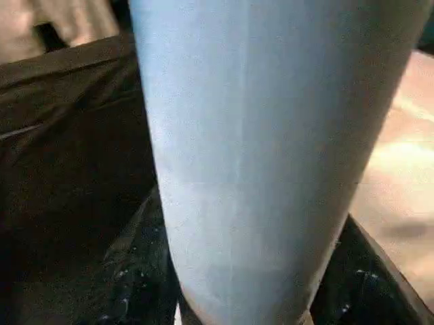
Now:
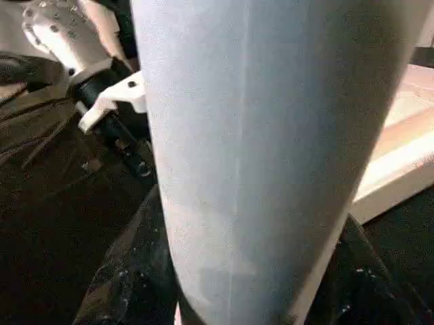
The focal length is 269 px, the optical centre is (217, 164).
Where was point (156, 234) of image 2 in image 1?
on the gripper
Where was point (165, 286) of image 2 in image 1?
on the gripper
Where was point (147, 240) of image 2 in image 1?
on the gripper
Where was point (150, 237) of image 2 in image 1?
on the gripper
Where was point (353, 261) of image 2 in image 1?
on the gripper
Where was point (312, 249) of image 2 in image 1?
on the gripper
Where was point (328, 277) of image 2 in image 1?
on the gripper
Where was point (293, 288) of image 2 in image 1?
on the gripper
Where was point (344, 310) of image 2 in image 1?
on the gripper
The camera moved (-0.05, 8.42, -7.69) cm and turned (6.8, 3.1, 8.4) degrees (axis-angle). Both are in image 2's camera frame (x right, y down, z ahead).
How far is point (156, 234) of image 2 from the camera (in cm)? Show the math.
Match in image 1: it moves with the camera, so can't triangulate
Depth by eye ≈ 7.0 cm
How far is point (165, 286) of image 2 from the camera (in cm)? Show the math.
Match in image 1: it moves with the camera, so can't triangulate
Depth by eye ≈ 7.0 cm
